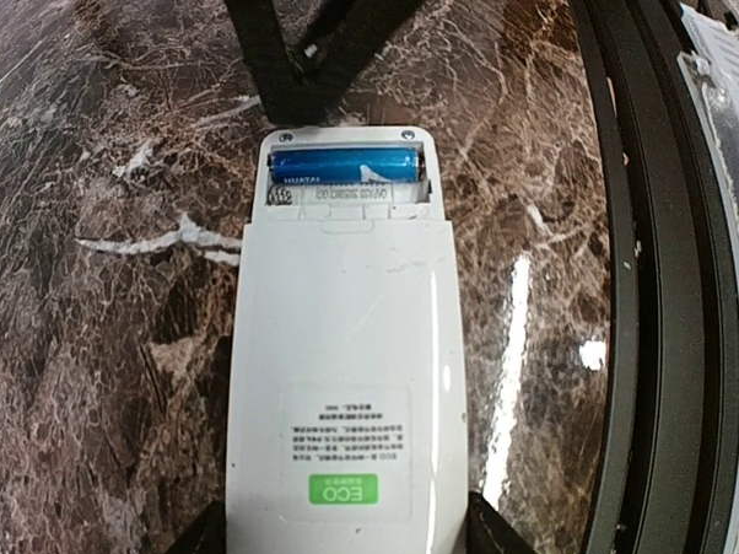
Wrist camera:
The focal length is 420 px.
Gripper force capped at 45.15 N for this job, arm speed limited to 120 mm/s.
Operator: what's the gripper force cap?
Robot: The gripper force is capped at 45.15 N.
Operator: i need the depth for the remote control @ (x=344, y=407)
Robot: It's 9.0 centimeters away.
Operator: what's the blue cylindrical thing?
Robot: a battery
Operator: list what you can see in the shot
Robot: A white remote with its battery compartment open, a blue battery in it, a brown marbled surface, black gripper parts and dark ridged strips on the right.
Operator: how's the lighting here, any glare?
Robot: Yes, there are bright reflections on the glossy surface to the right of the white device.
